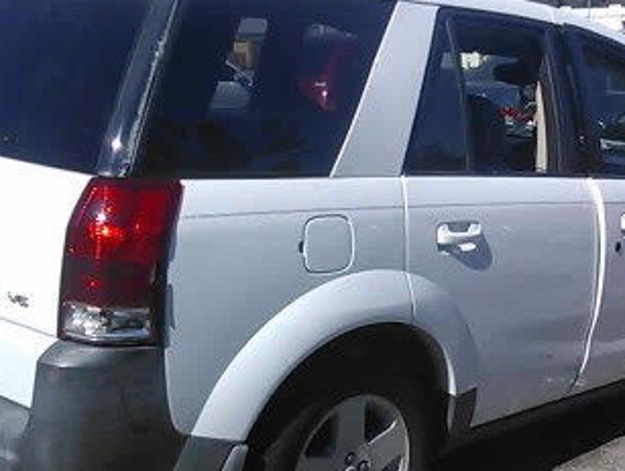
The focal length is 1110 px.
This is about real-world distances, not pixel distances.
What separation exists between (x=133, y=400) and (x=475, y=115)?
5.24 ft

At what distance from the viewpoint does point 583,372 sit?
4.17 meters

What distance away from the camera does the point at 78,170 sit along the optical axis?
282 cm

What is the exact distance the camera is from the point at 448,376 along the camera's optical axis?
139 inches

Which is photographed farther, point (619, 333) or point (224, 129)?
point (619, 333)

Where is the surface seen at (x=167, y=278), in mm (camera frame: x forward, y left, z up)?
(2776, 357, -107)

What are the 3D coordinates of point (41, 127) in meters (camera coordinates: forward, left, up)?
(2.98, 0.71, 0.28)

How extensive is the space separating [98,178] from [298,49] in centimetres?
76

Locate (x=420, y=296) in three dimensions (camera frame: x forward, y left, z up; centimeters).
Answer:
(333, -32, -18)

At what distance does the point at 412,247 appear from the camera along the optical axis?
10.9ft

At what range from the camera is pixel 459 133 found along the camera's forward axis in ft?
11.9

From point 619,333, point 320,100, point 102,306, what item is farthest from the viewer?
point 619,333

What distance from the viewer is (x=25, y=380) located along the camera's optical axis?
110 inches

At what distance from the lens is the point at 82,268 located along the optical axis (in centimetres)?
274

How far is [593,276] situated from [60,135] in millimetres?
2055

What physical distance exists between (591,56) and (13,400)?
2.56 metres

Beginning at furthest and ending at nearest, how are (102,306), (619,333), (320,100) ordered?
(619,333), (320,100), (102,306)

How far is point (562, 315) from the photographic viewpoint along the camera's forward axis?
3.94 meters

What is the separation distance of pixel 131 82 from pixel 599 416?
307cm

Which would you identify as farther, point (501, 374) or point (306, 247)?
point (501, 374)

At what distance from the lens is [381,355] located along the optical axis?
333 cm

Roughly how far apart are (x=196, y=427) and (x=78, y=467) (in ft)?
1.02
